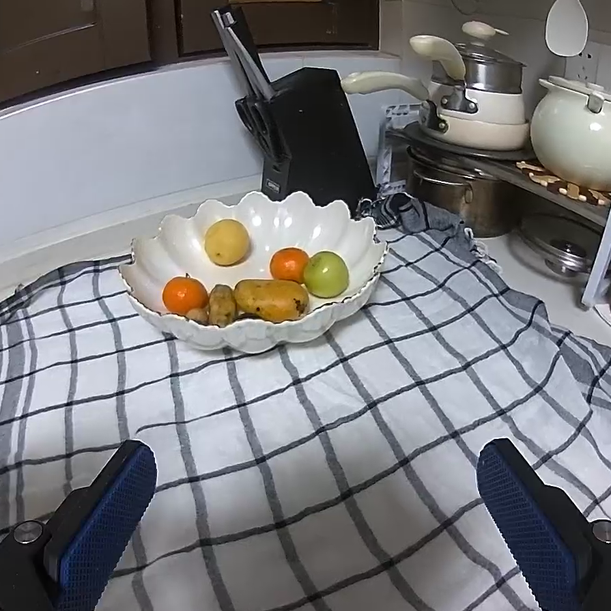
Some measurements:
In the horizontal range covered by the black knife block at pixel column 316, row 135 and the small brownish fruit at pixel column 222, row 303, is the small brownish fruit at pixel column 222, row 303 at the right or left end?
Left.
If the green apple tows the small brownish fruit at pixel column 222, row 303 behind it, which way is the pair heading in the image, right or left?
Right.
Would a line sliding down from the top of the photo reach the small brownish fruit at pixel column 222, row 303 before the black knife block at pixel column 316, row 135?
No.
